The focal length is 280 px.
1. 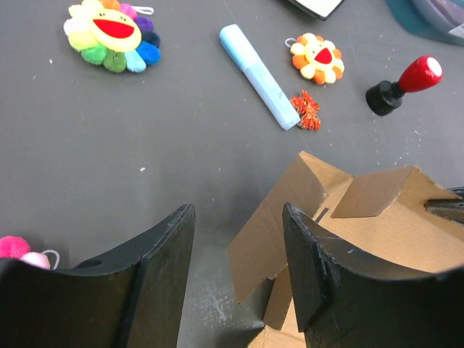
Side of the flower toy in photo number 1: left.
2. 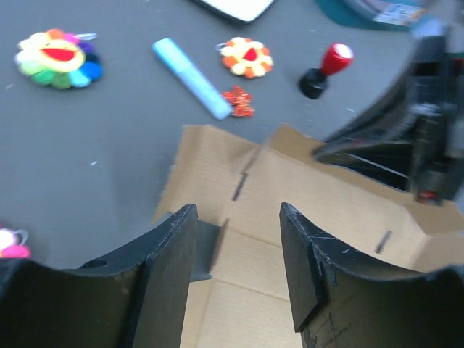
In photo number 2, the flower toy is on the left.
